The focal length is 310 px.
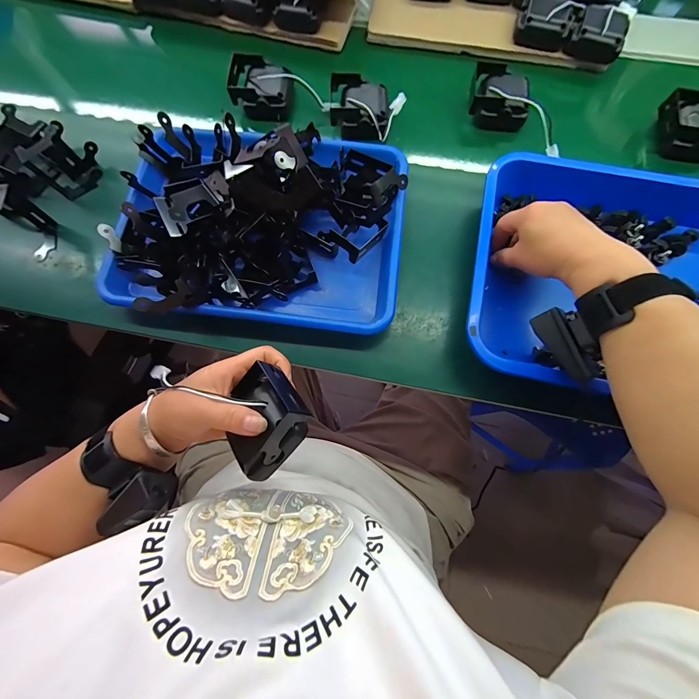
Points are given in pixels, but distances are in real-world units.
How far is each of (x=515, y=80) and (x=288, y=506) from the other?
0.594 meters

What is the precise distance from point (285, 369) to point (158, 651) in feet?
0.628

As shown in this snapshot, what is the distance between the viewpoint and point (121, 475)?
27.9cm

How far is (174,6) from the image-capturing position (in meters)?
0.483

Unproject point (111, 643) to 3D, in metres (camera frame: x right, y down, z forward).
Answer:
(-0.133, 0.165, 0.175)

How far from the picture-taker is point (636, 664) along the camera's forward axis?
146mm

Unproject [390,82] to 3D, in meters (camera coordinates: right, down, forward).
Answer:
(0.063, -0.406, 0.476)

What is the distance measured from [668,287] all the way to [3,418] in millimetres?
765

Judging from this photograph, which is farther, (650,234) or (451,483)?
(451,483)

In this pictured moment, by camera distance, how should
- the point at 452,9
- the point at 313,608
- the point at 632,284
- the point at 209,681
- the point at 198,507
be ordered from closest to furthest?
the point at 209,681
the point at 313,608
the point at 632,284
the point at 198,507
the point at 452,9

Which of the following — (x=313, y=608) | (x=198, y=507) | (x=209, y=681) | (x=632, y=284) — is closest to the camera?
(x=209, y=681)

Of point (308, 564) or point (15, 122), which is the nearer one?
point (308, 564)

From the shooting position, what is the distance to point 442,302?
37.0cm

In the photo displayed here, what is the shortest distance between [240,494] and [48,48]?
146.7 cm

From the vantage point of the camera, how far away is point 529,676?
174 millimetres

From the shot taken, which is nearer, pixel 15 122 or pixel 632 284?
pixel 632 284

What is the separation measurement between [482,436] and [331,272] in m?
0.878

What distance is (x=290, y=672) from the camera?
6.94 inches

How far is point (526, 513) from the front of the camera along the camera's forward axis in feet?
3.157

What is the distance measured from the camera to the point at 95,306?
0.374 meters

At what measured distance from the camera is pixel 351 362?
0.361 meters

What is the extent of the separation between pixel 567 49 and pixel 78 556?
78.3 centimetres

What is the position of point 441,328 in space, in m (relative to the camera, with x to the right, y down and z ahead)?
(0.104, -0.024, 0.357)
